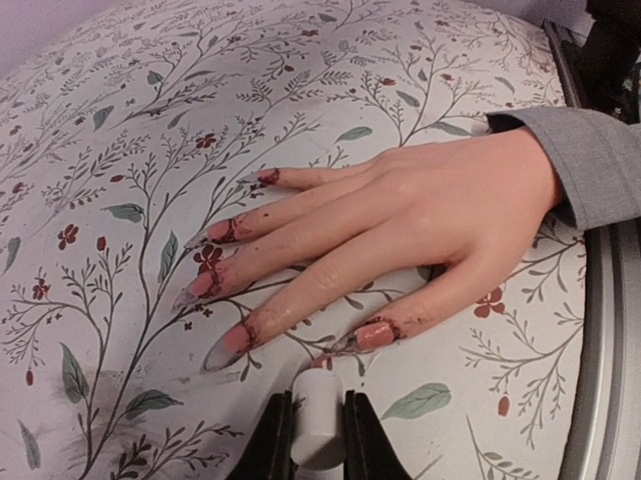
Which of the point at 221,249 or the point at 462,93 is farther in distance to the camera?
the point at 462,93

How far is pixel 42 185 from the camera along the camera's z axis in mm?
189

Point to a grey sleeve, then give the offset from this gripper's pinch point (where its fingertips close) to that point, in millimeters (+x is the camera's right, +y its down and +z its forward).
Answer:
(592, 160), offset (145, -91, 44)

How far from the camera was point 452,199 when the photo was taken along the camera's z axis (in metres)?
0.13

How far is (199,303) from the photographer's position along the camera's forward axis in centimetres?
14.3

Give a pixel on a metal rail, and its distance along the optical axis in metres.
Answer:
(601, 330), 0.128 metres

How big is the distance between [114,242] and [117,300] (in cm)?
3.6

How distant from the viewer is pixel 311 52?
27.1 cm

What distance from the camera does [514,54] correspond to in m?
0.29

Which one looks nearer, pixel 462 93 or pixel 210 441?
pixel 210 441

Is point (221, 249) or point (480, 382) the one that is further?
point (221, 249)

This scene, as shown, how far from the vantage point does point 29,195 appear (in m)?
0.18

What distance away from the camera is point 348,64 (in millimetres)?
257

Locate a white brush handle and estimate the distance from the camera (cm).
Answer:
(319, 419), 7.7 cm

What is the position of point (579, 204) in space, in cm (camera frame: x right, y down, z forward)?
(12.5, -1.5, 12.9)

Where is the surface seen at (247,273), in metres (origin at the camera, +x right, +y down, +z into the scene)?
(-0.028, 0.015, 0.135)

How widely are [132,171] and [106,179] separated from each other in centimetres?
1.9

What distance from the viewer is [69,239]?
16.3 cm

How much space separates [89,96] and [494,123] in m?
0.34

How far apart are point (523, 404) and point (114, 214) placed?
0.23 m
